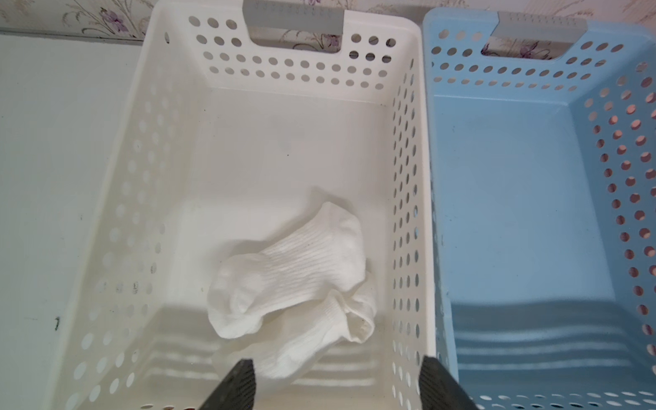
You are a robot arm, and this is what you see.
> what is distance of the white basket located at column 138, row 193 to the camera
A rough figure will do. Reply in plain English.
Around 21 centimetres.
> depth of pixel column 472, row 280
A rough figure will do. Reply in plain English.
Somewhere near 25 centimetres.
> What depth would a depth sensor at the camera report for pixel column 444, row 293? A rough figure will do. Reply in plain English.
Maybe 17 centimetres.
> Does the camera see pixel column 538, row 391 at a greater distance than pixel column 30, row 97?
No.
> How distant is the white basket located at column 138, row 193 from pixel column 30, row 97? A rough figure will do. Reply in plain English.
Looks like 20 centimetres.
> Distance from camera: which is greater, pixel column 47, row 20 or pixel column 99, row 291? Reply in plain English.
Pixel column 47, row 20 is the more distant one.
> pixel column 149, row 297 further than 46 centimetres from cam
No.
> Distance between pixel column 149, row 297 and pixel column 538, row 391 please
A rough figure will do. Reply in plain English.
32 centimetres or so.
